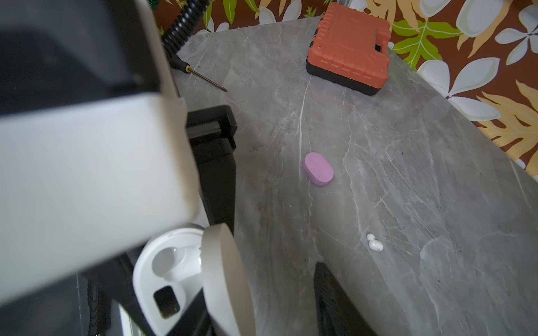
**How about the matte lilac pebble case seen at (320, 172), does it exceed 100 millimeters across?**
nope

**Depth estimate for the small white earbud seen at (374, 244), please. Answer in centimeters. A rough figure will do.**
The distance between the lens and the small white earbud seen at (374, 244) is 30 centimeters.

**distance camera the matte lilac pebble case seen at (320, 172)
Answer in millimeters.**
In camera coordinates, the matte lilac pebble case seen at (320, 172) has a depth of 328 millimeters.

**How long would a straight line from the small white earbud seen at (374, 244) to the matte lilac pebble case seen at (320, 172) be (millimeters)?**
Straight-line distance, the small white earbud seen at (374, 244) to the matte lilac pebble case seen at (320, 172): 134 millimeters.

